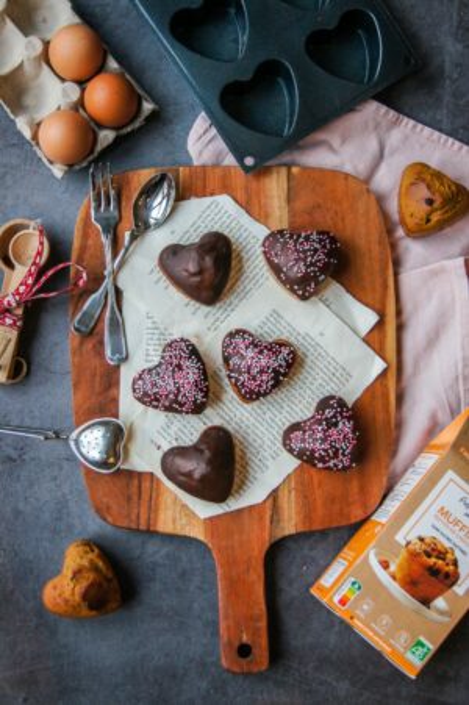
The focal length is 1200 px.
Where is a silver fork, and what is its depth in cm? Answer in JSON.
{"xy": [107, 229], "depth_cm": 98.9}
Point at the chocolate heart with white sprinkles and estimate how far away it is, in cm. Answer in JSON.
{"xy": [325, 436], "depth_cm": 97.0}
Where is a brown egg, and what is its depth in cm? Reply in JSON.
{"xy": [75, 52], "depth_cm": 98.5}
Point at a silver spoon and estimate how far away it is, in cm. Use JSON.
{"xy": [143, 222], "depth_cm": 99.0}
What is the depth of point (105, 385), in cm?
99.2
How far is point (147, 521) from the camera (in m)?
0.987
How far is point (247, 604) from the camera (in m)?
0.990
